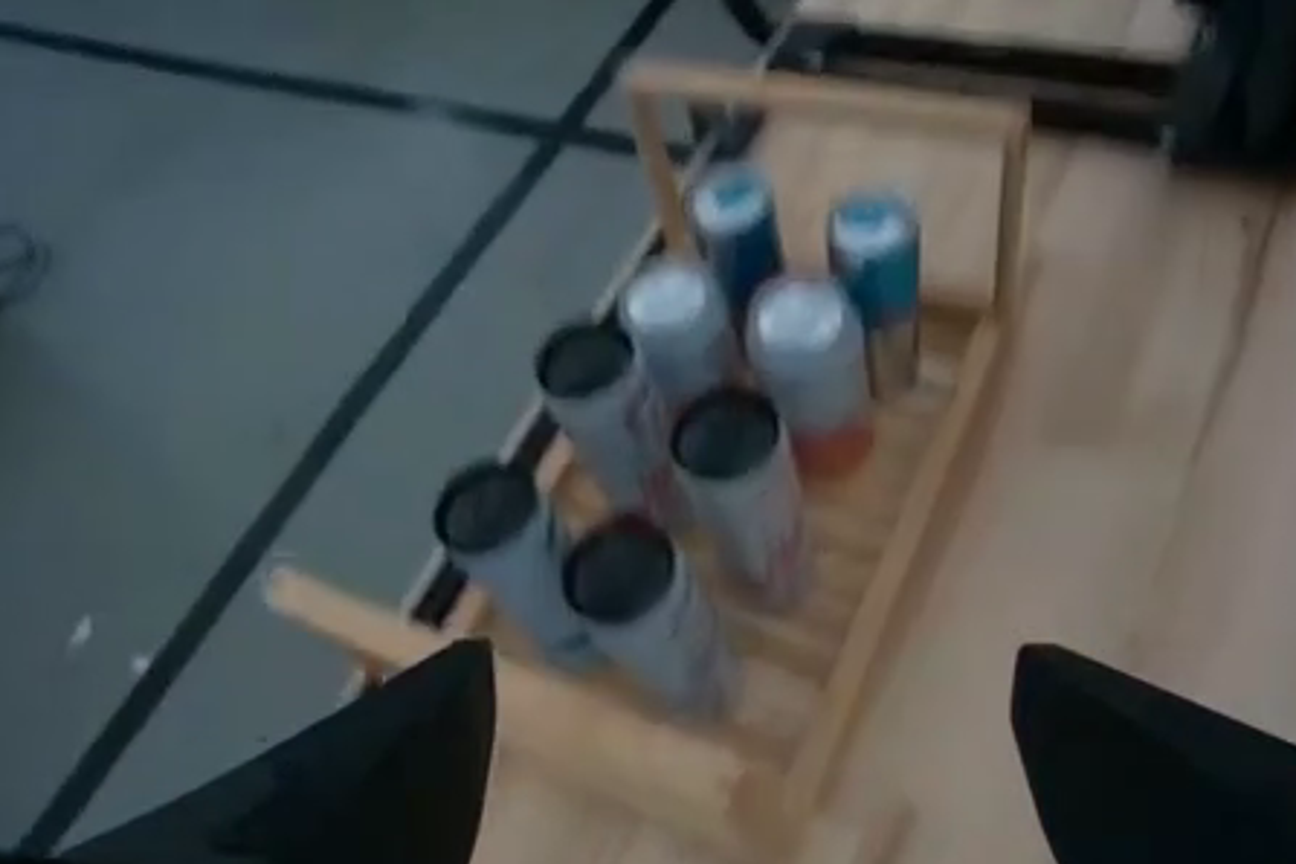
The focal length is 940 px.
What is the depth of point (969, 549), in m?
0.563
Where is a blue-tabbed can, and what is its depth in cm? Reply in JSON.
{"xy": [874, 233], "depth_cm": 51.7}
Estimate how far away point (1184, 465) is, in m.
0.561
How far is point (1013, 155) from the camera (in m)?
0.495
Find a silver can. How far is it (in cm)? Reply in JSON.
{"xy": [732, 459], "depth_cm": 44.0}
